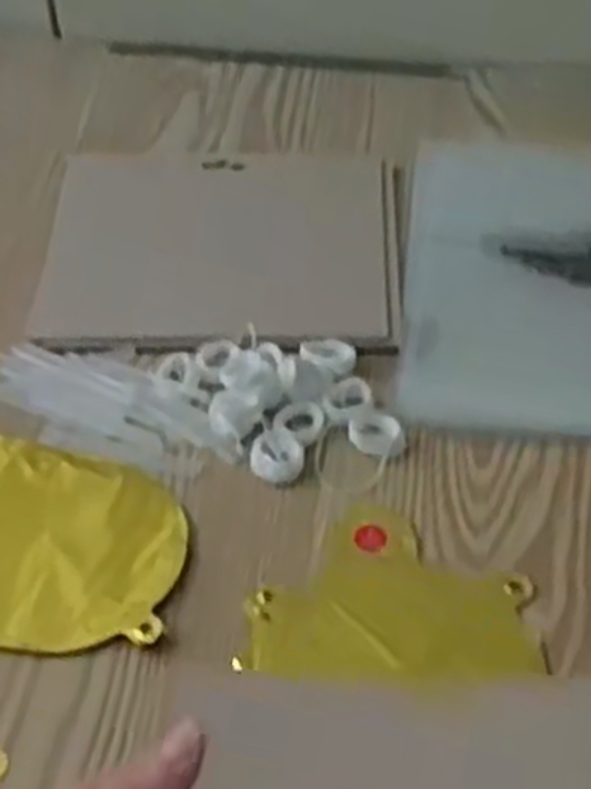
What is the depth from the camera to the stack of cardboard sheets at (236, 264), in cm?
64.6
